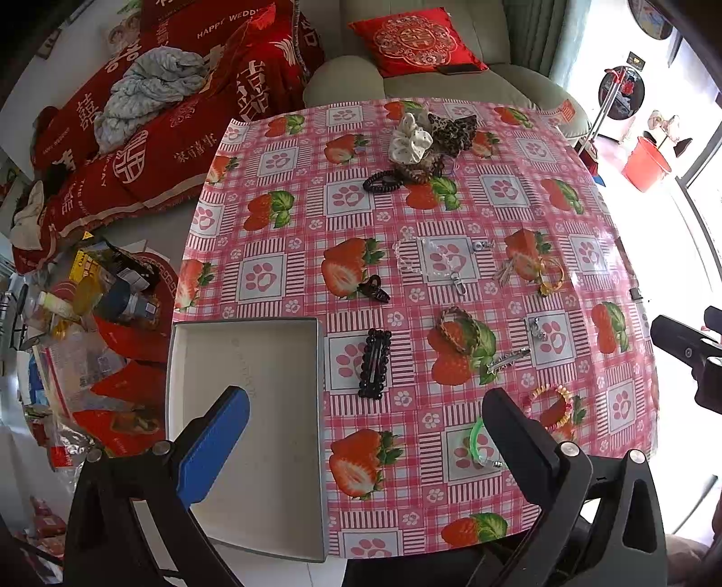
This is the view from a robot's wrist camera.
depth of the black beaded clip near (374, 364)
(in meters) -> ~0.303 m.
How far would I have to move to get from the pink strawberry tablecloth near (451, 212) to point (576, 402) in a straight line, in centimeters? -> ~31.5 cm.
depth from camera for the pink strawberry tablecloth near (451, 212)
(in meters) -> ~0.369 m.
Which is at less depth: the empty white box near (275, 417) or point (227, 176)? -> The empty white box near (275, 417).
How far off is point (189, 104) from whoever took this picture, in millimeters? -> ~757 mm.
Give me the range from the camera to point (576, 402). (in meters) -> ~0.267 m.
